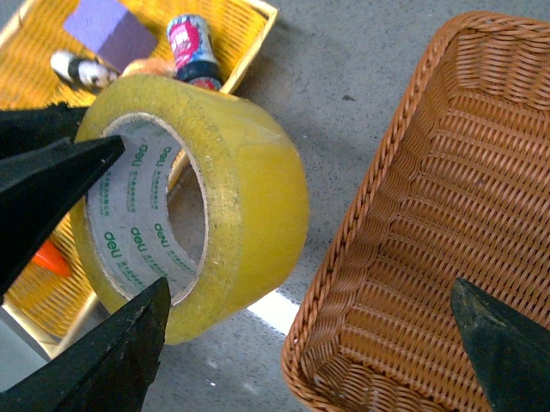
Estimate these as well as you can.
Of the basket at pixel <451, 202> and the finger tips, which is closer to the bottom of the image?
The finger tips.
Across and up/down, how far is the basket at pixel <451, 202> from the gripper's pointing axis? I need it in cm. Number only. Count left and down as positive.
(-15.0, 7.8)
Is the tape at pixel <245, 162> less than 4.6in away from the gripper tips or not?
Yes.
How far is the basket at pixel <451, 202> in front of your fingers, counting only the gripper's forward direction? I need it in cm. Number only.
19.4
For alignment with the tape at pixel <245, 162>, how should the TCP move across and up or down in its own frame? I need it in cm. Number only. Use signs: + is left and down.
(1.8, -2.4)
